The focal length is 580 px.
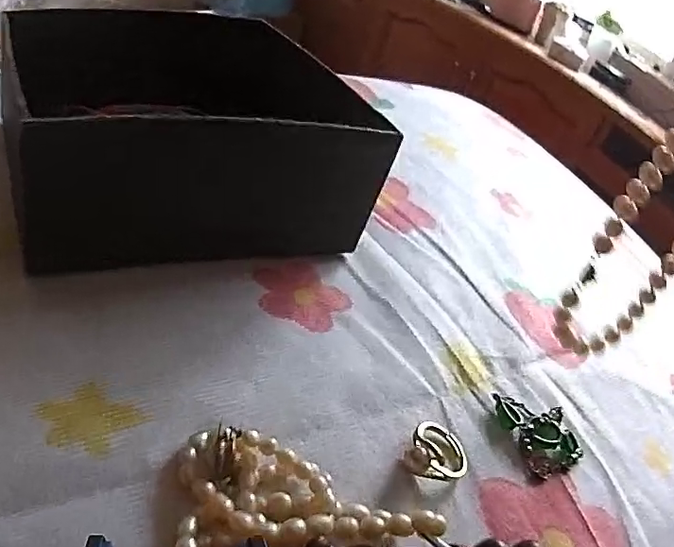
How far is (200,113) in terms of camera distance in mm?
280

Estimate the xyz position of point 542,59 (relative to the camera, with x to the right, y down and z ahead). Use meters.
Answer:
(0.536, -0.548, 1.337)

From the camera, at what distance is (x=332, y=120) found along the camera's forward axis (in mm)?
236

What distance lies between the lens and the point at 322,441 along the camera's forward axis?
159 mm

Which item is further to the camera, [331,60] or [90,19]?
[331,60]

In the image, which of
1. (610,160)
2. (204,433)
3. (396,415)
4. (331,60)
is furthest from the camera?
(331,60)

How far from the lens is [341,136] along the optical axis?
0.191 m

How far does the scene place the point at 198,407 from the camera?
0.153 m

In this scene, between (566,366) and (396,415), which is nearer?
(396,415)

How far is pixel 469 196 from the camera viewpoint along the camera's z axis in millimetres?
332

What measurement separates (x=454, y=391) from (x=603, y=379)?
0.316ft

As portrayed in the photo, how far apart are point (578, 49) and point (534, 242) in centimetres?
138.4

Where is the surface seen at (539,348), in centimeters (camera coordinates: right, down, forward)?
(8.8, 2.7, 23.9)

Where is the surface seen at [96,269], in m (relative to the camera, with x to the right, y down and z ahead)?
(-0.078, -0.003, 0.181)

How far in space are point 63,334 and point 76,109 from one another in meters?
0.136

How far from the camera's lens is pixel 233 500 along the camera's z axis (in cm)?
12.9

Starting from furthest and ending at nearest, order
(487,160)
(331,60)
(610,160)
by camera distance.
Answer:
(331,60) > (610,160) > (487,160)

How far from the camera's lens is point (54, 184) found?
15.1 cm

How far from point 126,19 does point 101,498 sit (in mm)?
215

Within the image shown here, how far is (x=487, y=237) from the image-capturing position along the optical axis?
29.9cm

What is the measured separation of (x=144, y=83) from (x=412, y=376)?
183 mm

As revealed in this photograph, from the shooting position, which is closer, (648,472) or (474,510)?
(474,510)

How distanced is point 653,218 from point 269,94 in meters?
1.202
